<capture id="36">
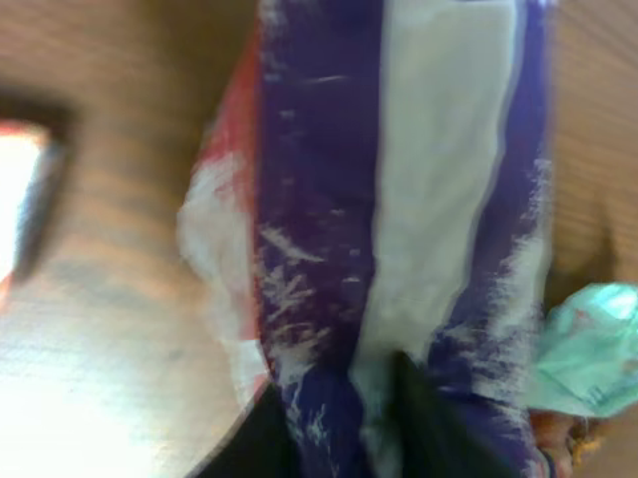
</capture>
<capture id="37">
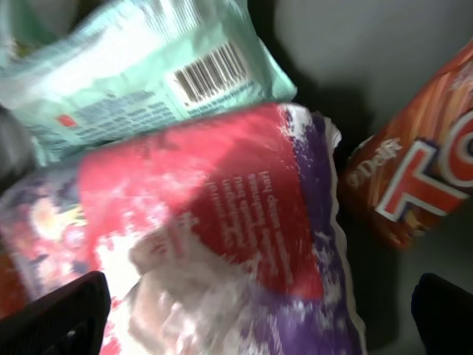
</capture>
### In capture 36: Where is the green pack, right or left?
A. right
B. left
A.

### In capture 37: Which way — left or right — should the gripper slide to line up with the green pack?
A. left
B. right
A.

